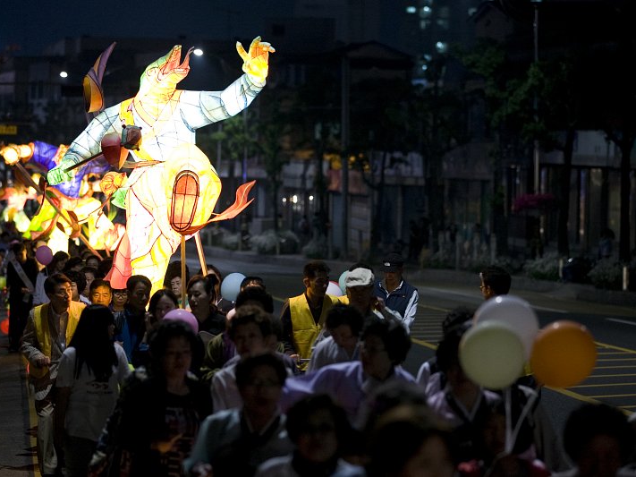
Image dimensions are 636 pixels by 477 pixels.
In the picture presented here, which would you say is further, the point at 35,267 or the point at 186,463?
the point at 35,267

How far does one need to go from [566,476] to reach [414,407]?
0.97 meters

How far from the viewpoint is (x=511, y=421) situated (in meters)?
8.88

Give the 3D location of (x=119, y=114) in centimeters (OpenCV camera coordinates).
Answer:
(-221, -139, 2234)

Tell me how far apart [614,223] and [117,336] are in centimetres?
5337

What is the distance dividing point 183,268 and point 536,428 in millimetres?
9531

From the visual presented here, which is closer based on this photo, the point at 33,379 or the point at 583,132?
the point at 33,379

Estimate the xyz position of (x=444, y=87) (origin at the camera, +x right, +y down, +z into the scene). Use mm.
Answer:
(4833, -5793, 76901)

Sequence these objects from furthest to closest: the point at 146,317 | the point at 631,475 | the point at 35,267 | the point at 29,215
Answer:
the point at 29,215 → the point at 35,267 → the point at 146,317 → the point at 631,475

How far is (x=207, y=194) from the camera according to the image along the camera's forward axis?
21412mm

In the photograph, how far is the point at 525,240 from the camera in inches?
2750

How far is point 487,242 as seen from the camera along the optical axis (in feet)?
243

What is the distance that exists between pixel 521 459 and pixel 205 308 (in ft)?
19.5

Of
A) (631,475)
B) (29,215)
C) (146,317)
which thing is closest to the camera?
(631,475)

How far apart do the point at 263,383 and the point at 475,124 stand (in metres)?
69.9

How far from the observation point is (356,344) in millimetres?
11367

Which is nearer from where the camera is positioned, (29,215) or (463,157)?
(29,215)

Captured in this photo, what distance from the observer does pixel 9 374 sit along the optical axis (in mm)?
24961

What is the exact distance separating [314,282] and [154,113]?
807 centimetres

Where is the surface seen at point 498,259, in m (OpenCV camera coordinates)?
(5.02, 0.57, 55.73)

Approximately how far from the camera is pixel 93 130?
22474 millimetres

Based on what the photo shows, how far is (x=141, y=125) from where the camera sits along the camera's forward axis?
22109mm

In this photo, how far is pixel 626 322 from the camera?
36058 mm
